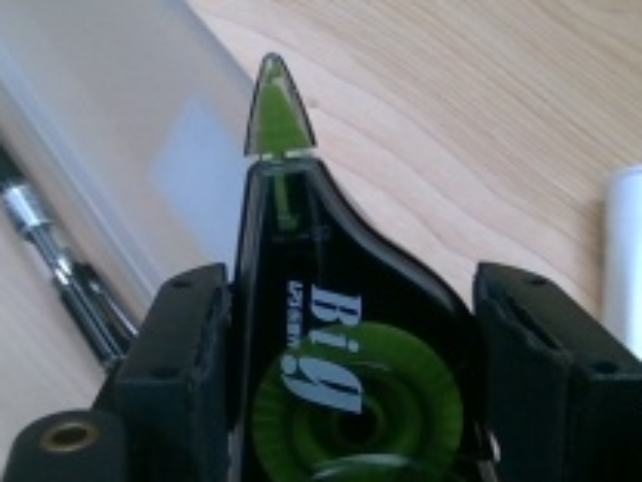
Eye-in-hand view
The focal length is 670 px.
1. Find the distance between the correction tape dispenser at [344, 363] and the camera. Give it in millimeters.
The depth is 87 millimeters.
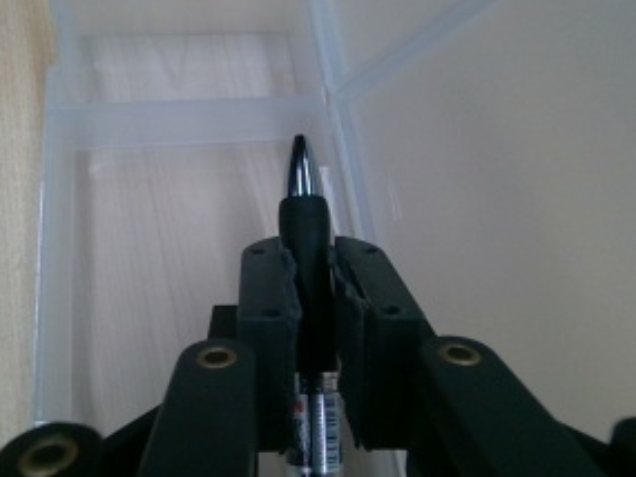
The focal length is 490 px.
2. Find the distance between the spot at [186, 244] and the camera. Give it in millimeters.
The depth is 128 millimeters.
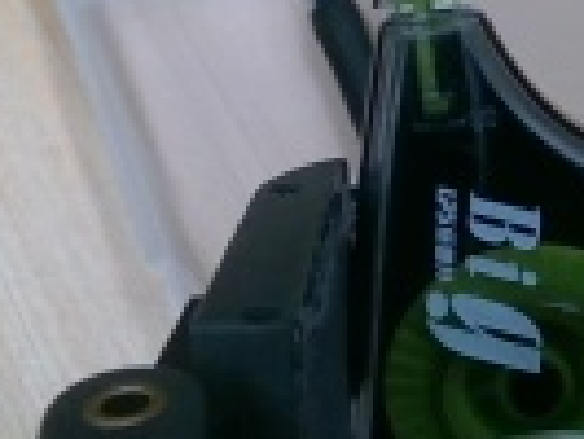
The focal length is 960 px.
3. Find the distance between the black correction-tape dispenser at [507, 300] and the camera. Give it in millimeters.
The depth is 86 millimeters.
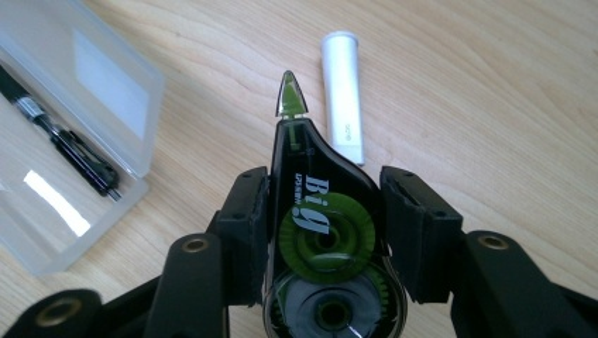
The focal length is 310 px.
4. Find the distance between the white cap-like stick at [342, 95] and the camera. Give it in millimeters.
The depth is 194 millimeters.
